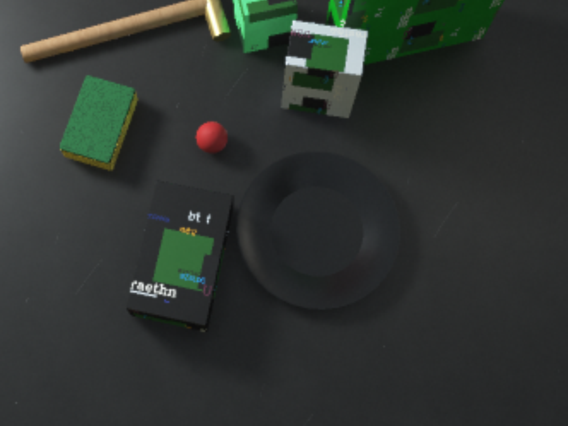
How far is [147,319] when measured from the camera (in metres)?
1.312

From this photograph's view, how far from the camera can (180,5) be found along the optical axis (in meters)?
1.400

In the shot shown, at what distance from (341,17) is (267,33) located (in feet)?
0.442

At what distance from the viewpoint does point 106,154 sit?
1328mm

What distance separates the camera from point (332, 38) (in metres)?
1.253

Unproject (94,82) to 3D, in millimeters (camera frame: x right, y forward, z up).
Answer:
(-259, 1353, 179)

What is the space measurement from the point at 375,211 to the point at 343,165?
0.075 metres

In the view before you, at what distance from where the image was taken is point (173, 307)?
126.0cm

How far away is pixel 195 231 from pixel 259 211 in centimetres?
10.4

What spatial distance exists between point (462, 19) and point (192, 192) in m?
0.423

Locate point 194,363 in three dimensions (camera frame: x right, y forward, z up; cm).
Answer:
(-11.7, 130.5, -19.5)

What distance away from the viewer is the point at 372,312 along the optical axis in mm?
1332

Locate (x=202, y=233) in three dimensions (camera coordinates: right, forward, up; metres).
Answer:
(-0.104, 1.285, -0.027)

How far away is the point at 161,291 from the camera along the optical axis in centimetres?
126.4

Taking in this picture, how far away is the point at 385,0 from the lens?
1223 millimetres

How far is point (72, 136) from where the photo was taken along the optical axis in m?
1.333
